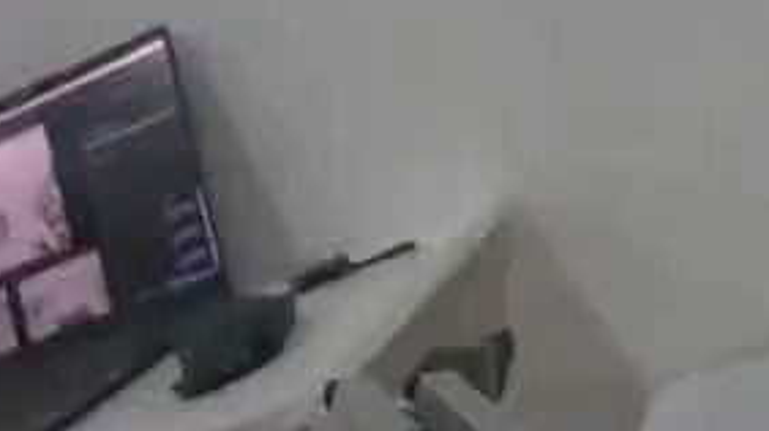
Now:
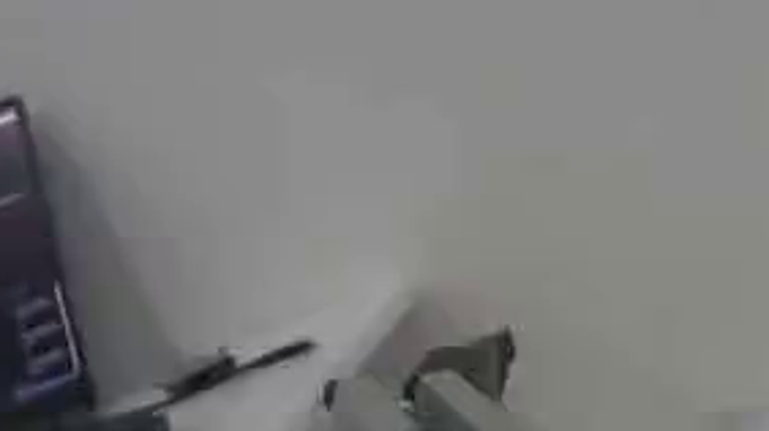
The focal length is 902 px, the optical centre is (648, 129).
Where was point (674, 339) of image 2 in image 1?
[746, 256]
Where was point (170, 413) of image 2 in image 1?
[295, 298]
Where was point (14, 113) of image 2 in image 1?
[162, 41]
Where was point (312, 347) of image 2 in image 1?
[416, 249]
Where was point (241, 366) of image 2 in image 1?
[353, 264]
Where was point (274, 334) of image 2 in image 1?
[384, 236]
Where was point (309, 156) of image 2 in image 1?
[414, 80]
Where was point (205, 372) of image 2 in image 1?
[322, 269]
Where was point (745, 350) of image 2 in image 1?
out of view
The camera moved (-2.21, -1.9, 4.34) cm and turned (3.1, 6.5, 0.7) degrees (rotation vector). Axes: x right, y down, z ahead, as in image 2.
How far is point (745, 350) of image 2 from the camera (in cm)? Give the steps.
Match in image 1: out of view, so can't triangulate
Estimated depth ~ 70.6 cm
